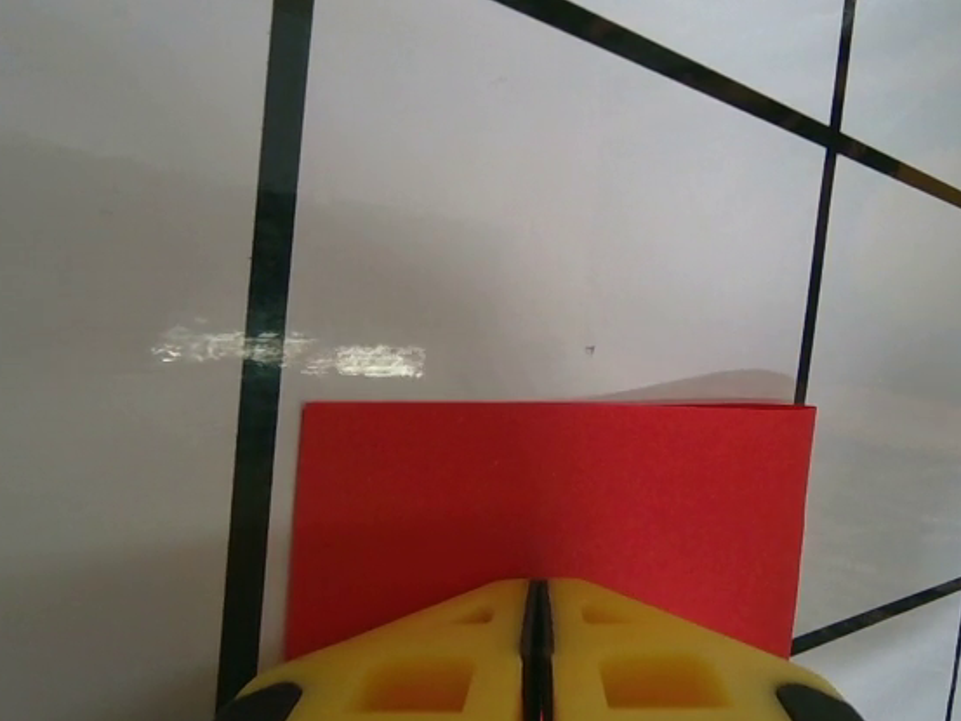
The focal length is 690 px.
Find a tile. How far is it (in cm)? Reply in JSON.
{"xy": [914, 292], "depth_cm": 15.4}
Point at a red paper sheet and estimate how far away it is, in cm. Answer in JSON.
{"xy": [671, 506], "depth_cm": 10.8}
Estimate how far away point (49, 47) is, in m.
0.057
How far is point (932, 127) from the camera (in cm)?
15.1
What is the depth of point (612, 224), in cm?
9.7
